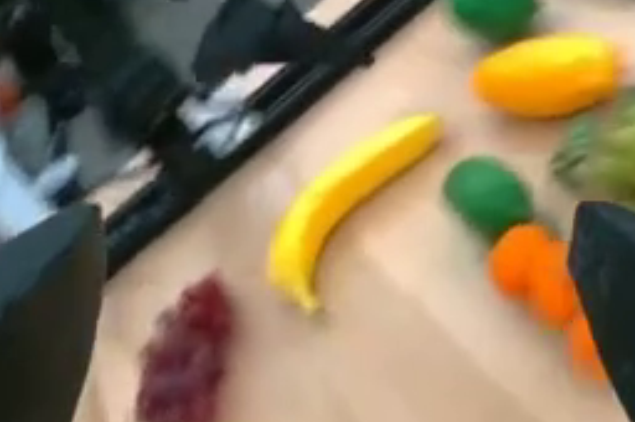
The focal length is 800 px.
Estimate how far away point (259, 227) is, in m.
0.701
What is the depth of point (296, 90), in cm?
81.0
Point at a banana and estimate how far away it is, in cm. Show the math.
Pixel: (385, 155)
Edge pixels: (280, 290), (401, 120)
Span in the image = √((401 − 280)² + (290 − 120)²) = 209 px
Real span ≈ 16.6 cm
Distance from the camera = focal length × real span ÷ span in the image = 800 × 16.6 ÷ 209 = 63.5 cm
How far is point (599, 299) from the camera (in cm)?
9.9
